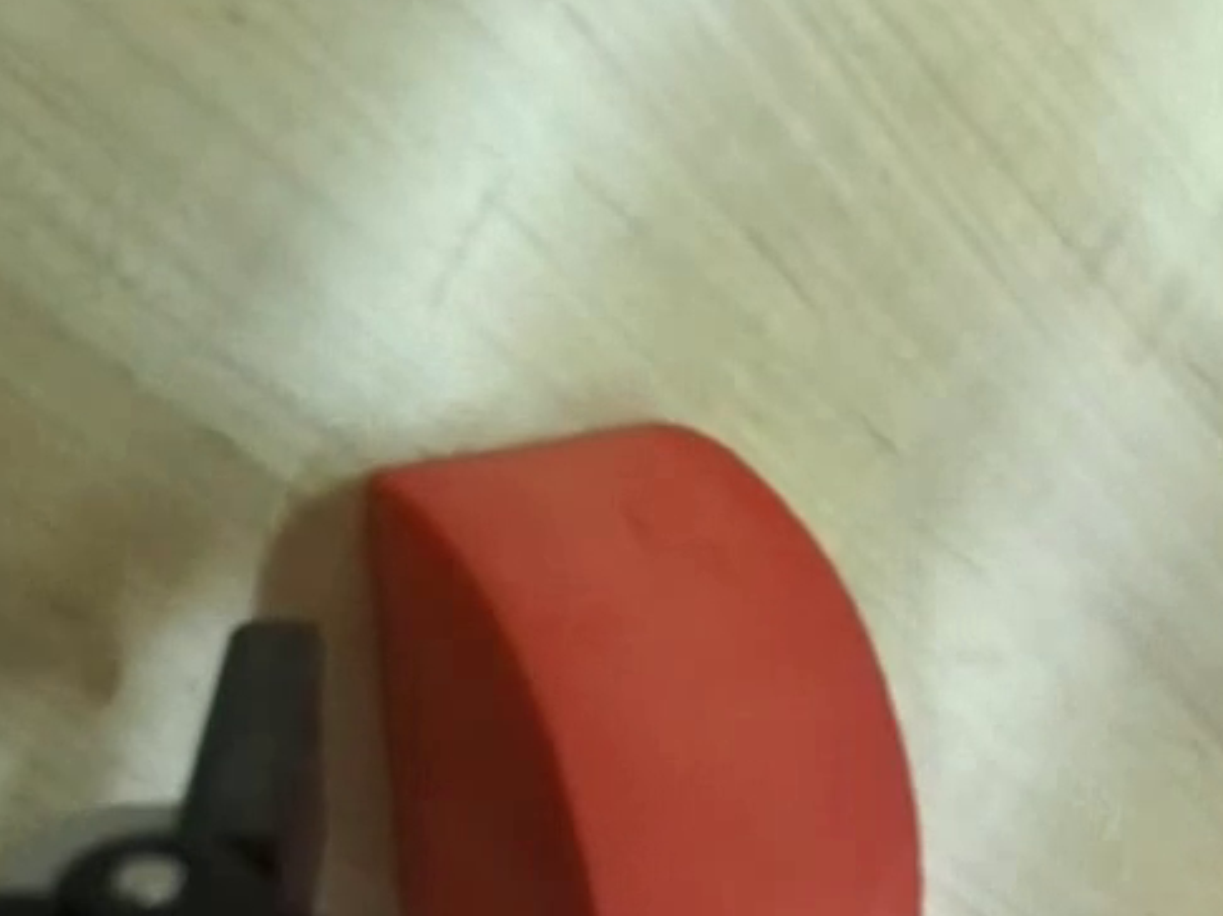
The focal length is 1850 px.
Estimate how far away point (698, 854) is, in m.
0.165
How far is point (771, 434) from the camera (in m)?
0.213
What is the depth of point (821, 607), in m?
0.178
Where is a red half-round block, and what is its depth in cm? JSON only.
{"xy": [655, 816], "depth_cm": 16.4}
